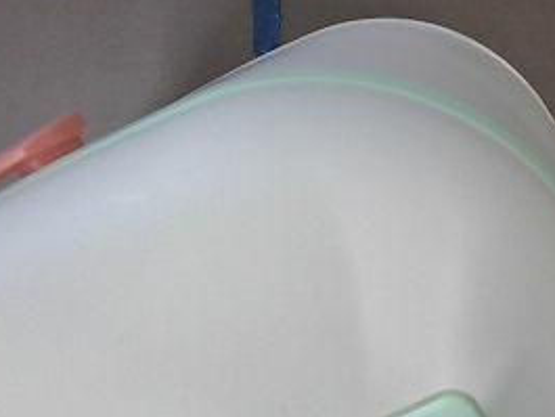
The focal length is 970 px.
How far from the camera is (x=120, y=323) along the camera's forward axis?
16.8 centimetres

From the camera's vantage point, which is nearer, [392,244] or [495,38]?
[392,244]

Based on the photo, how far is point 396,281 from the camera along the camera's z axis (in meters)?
0.157

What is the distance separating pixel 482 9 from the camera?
31.3 cm

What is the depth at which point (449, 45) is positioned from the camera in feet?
0.936

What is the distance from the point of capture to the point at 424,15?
12.51 inches

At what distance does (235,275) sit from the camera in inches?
6.39

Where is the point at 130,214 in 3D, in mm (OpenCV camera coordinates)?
(-24, 1, 170)

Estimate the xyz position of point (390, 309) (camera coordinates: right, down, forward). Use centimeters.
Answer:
(1.8, 1.6, 15.8)

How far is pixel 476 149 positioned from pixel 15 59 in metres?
0.236

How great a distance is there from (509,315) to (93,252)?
0.071 meters

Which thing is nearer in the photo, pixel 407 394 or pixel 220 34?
pixel 407 394

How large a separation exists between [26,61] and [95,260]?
0.206 m

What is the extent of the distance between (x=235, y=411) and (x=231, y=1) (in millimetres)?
197

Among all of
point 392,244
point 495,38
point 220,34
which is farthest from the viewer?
point 220,34

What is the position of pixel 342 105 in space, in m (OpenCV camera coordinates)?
(0.011, -0.018, 0.166)

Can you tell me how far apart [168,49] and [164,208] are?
0.606 feet

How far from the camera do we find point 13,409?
6.88 inches

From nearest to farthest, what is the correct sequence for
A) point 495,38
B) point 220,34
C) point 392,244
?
point 392,244
point 495,38
point 220,34

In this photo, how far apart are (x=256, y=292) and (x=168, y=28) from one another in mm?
197

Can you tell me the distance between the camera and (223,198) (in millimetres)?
164

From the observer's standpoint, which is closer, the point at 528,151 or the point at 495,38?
the point at 528,151

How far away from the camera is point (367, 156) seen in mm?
160
